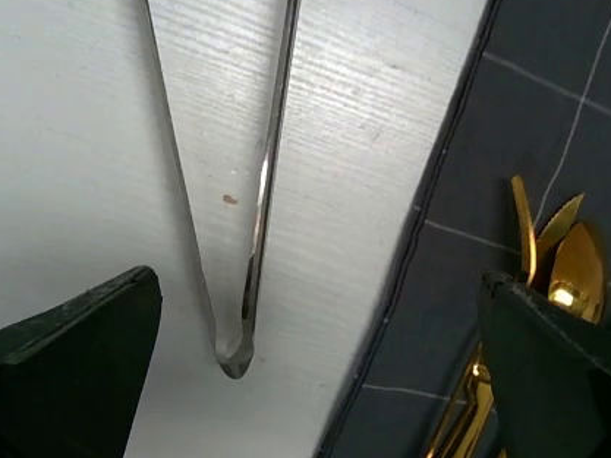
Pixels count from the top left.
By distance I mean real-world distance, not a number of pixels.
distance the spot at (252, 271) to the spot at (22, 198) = 104 millimeters
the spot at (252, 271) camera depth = 273 millimeters
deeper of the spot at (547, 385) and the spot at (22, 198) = The spot at (22, 198)
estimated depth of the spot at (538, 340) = 101 millimeters
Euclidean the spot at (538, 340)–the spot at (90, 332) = 83 millimeters
